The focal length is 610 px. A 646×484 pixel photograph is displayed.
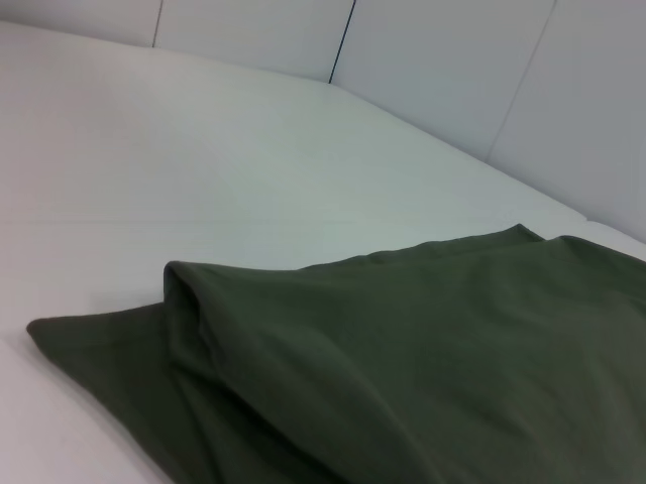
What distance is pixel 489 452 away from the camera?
0.29 meters

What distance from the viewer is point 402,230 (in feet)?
1.83

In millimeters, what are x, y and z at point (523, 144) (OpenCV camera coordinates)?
(319, -157, 953)

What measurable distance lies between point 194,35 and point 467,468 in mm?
878

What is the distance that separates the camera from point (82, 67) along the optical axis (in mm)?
721

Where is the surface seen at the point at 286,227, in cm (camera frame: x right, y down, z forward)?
(-2.3, -1.5, 47.7)

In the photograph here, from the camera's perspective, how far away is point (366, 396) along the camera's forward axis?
30.0cm

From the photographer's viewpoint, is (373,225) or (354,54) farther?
(354,54)

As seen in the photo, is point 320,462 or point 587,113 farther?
point 587,113

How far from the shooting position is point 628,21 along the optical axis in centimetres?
83.0

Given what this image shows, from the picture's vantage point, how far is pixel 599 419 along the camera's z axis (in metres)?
0.35

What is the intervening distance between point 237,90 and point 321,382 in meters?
0.66

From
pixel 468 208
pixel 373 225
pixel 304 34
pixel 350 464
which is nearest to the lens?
pixel 350 464

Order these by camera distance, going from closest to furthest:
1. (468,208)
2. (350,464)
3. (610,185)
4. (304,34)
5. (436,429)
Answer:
1. (350,464)
2. (436,429)
3. (468,208)
4. (610,185)
5. (304,34)

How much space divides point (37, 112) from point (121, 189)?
154 mm

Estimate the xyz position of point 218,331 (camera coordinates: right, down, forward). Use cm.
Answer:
(-4.6, 4.1, 29.3)

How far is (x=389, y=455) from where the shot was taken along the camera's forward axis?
0.27 metres

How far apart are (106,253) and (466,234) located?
1.221 ft

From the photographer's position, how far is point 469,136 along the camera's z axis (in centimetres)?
102.1

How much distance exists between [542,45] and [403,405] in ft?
2.56

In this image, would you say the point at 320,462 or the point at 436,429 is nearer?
the point at 320,462

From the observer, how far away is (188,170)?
1.712ft

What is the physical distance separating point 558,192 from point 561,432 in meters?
0.65
